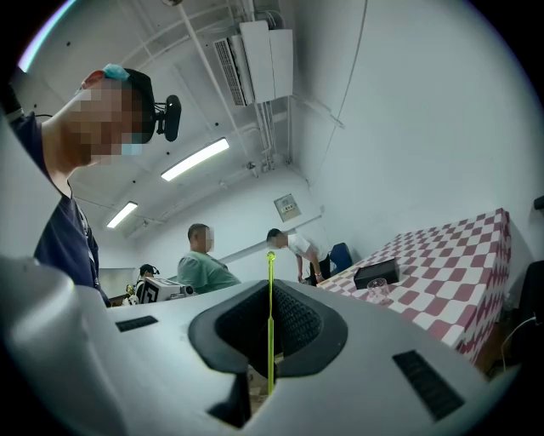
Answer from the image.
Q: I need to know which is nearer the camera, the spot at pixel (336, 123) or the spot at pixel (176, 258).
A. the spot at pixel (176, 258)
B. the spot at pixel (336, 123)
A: B. the spot at pixel (336, 123)
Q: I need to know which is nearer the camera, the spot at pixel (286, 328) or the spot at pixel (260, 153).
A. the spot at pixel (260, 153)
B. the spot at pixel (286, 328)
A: B. the spot at pixel (286, 328)
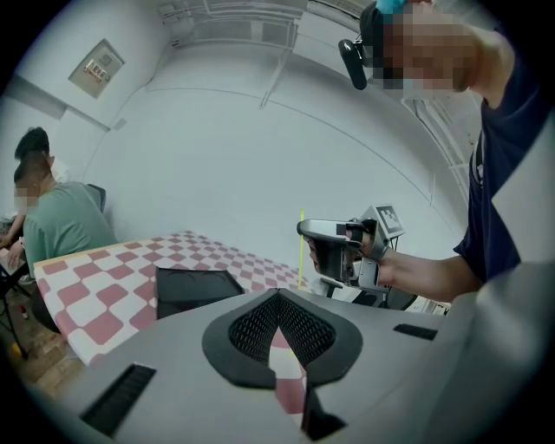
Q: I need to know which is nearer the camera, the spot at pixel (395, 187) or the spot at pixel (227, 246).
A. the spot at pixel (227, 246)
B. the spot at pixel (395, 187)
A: A. the spot at pixel (227, 246)
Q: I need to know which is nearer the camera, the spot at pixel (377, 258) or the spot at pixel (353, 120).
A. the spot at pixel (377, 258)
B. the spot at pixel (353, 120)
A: A. the spot at pixel (377, 258)
